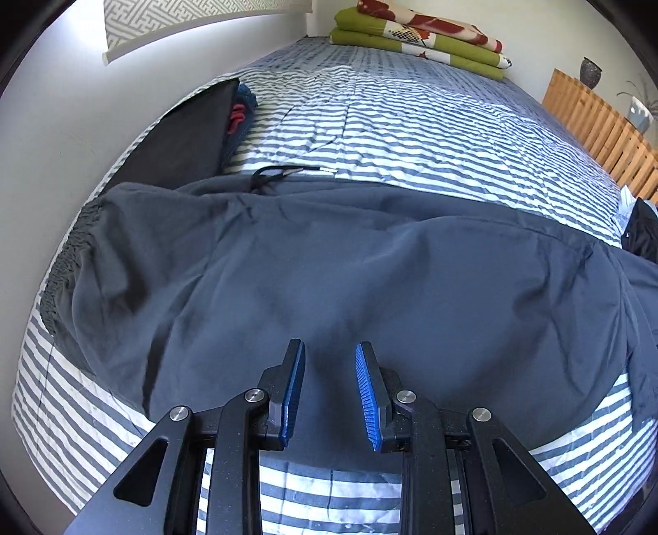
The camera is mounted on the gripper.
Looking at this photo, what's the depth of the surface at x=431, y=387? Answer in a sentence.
That's 0.137m.
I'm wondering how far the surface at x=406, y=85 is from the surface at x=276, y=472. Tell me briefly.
Around 0.741m.
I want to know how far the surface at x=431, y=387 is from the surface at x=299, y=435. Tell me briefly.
About 0.083m, straight-line.
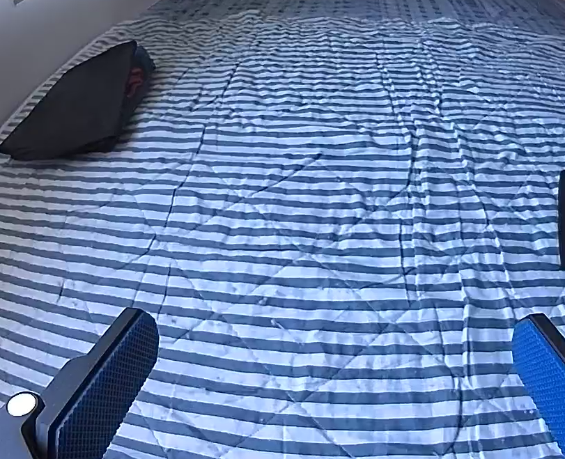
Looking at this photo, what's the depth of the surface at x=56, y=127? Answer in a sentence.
That's 0.610m.
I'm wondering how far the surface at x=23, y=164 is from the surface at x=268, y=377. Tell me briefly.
Around 0.518m.
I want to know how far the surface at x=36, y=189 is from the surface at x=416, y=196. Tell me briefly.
About 0.512m, straight-line.
